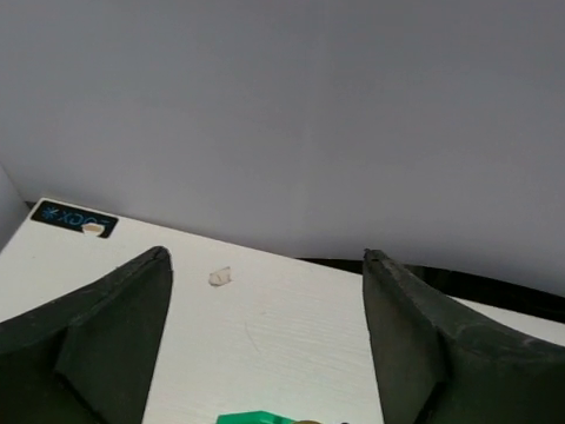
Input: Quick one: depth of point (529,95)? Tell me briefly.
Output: Approximately 15.1 in.
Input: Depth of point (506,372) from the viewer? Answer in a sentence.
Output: That's 2.1 in.
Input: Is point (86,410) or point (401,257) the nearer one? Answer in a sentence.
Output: It looks like point (86,410) is nearer.
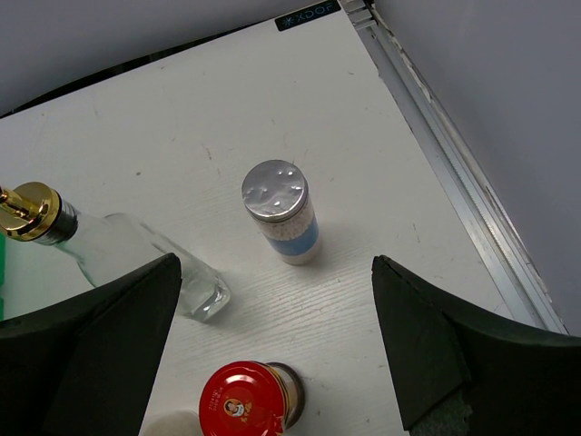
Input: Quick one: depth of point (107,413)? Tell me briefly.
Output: Approximately 3.6 in.
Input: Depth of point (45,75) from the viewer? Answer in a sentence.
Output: That's 24.6 in.
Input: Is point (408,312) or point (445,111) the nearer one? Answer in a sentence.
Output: It looks like point (408,312) is nearer.
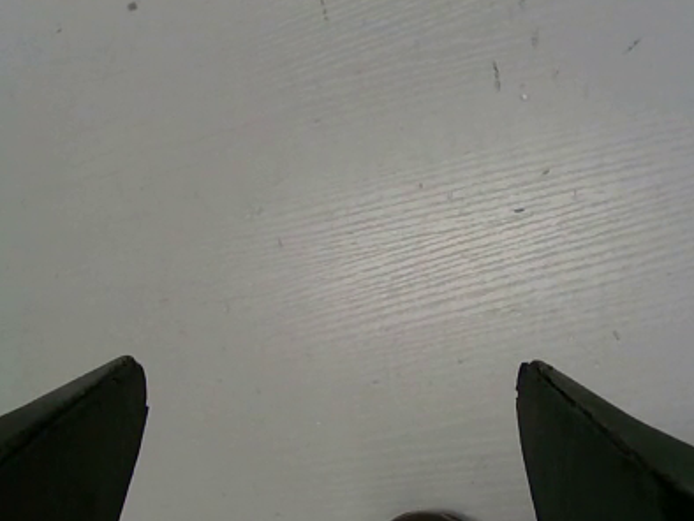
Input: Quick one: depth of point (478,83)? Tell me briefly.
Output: Approximately 13.6 in.
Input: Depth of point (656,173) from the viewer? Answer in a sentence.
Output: That's 12.2 in.
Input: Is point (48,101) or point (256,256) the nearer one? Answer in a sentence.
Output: It looks like point (256,256) is nearer.
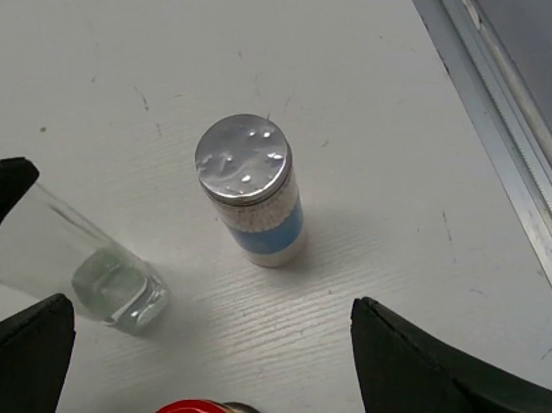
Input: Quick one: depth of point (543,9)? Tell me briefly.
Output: Approximately 18.0 in.
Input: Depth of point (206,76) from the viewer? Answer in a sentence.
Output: That's 20.3 in.
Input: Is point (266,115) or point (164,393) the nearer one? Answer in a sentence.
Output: It looks like point (164,393) is nearer.
